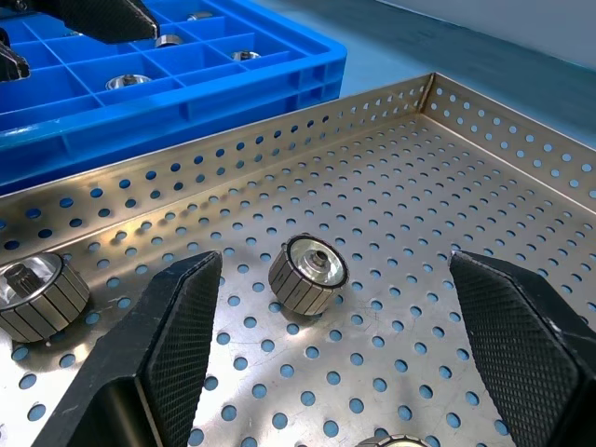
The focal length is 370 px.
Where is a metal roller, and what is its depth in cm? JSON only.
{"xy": [44, 293], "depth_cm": 15.1}
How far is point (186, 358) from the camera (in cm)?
7.2
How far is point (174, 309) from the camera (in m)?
0.07
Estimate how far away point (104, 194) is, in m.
0.20
